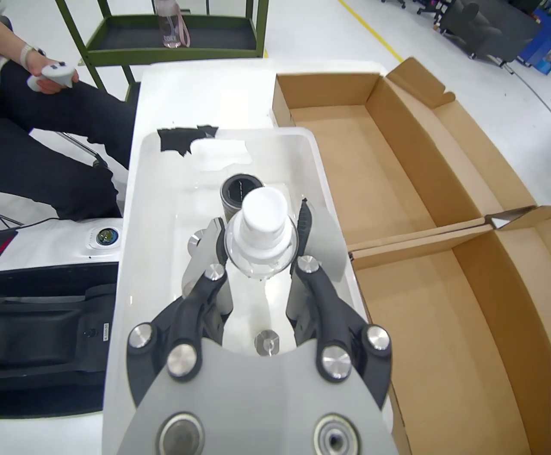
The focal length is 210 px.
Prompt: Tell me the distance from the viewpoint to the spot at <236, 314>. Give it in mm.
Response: 240 millimeters.

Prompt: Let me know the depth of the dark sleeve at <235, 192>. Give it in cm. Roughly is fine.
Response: 25 centimeters.

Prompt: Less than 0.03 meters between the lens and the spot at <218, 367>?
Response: Nope.

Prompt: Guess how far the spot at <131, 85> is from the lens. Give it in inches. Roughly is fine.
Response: 42 inches.

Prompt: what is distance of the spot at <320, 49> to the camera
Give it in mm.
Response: 1678 millimeters.

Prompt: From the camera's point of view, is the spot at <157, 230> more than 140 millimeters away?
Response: Yep.

